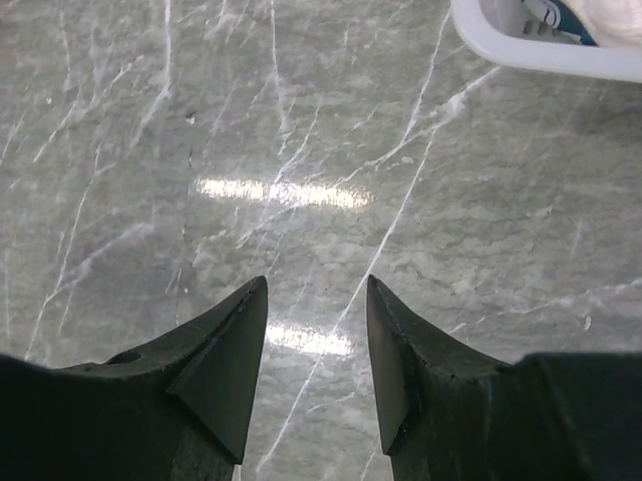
Query: What's the z-distance of point column 307, row 157 from the camera? Measure in cm. Number only.
Result: 33.4
Query: I want to know how far point column 153, row 76 is from the camera. Measure in cm. Number only.
Result: 37.6
Query: Say the depth of point column 103, row 174. Measure in cm. Number only.
Result: 39.2
Query: Give me the depth of point column 547, row 163. Measure in cm. Number only.
Result: 28.5
Query: Is point column 42, row 275 more remote from the camera than point column 327, row 185?
Result: Yes
Query: How far is point column 145, row 190 from where the picture was taken? Measure in cm. Number only.
Result: 37.9
